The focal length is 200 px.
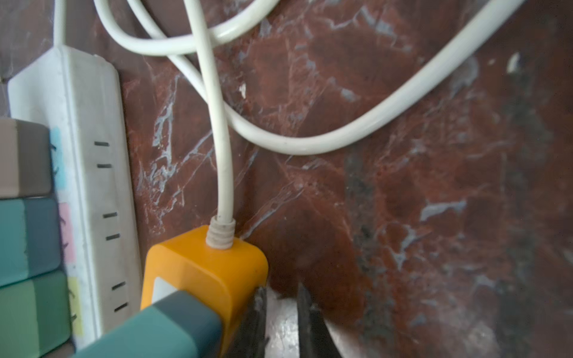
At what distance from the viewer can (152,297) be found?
0.303ft

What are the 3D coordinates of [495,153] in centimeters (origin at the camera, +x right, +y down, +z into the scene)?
(7.3, -0.9, 6.8)

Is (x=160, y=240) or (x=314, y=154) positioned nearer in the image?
(x=314, y=154)

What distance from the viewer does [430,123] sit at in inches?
2.92

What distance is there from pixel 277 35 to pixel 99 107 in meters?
0.12

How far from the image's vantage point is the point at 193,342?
6.5cm

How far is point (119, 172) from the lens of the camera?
0.14 meters

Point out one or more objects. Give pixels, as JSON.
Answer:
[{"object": "cord", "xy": [223, 155]}]

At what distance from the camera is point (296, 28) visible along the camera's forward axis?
0.09 meters

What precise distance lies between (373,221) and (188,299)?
79 mm

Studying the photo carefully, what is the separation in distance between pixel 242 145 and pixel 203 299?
67mm

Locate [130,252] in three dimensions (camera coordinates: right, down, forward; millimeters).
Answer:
(-100, 46, 137)

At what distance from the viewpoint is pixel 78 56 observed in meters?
0.12

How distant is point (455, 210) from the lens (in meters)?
0.07

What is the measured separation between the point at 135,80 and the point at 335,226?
0.15 meters

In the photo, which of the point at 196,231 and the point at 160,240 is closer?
the point at 196,231

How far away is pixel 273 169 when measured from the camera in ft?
0.33

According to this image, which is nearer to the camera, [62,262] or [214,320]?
[214,320]
